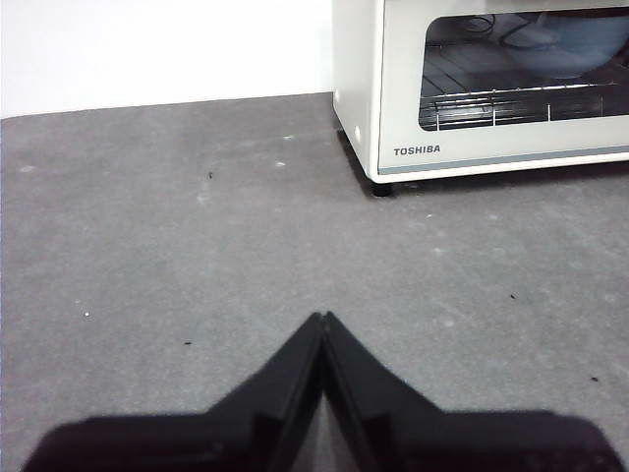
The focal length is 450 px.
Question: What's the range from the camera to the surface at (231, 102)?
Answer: 26.2 inches.

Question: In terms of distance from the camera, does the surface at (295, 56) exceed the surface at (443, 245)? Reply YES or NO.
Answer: YES.

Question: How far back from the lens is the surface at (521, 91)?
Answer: 14.8 inches.

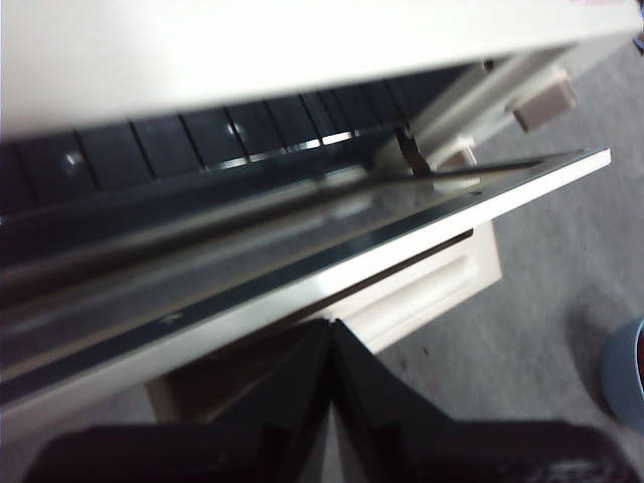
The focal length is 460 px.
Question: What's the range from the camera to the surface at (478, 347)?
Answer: 14.7 inches.

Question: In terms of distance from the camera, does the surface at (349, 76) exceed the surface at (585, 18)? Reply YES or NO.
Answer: NO.

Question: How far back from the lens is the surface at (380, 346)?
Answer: 6.7 inches.

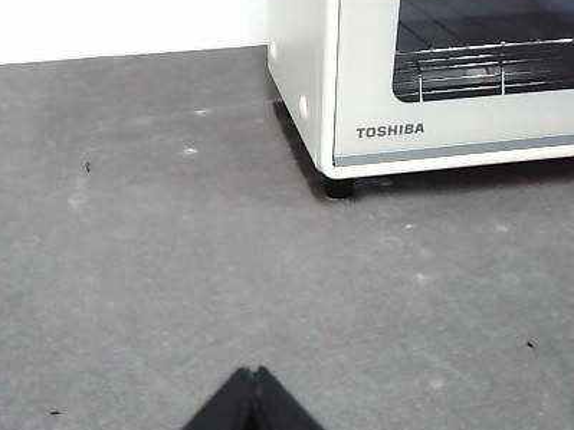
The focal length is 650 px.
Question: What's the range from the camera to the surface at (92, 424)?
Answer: 10.5 inches.

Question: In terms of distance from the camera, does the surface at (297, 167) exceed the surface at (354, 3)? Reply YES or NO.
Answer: YES.

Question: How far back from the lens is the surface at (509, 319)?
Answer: 12.8 inches.

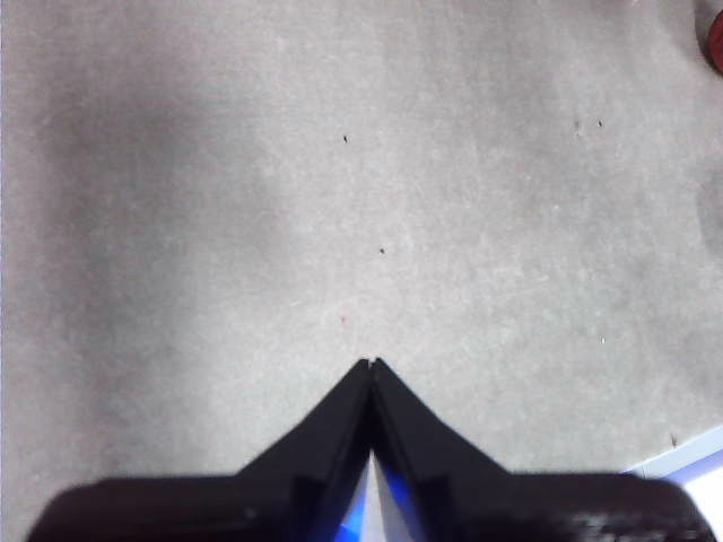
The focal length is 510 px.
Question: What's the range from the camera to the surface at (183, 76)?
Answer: 11.3 inches.

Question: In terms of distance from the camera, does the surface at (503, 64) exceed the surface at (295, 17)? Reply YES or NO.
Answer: YES.

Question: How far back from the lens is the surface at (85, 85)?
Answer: 10.6 inches.

